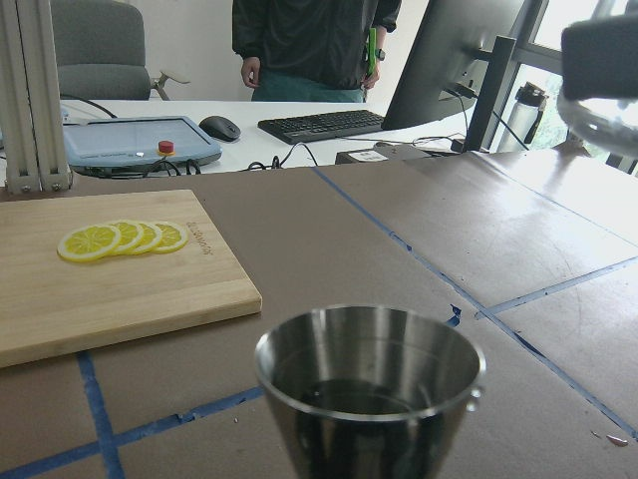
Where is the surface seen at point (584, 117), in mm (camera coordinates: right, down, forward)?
(90, -43, 158)

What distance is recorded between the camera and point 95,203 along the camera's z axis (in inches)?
21.19

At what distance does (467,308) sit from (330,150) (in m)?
0.73

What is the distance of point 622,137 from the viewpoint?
154 mm

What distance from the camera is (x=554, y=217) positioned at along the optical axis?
78.8cm

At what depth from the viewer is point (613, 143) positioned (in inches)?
6.22

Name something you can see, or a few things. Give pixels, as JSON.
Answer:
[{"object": "jigger", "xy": [369, 389]}]

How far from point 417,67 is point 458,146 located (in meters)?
0.39

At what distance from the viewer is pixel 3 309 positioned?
37.4 centimetres

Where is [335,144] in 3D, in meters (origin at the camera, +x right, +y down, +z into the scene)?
(0.042, -0.257, 1.215)

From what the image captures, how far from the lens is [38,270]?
42.1cm

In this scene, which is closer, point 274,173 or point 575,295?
point 575,295

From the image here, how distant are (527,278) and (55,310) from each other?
0.53m

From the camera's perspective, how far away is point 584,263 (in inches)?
26.02

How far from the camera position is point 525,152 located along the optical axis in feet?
3.60

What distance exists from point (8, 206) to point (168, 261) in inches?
7.78

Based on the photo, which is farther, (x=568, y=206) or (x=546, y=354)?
(x=568, y=206)

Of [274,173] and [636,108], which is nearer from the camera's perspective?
[636,108]
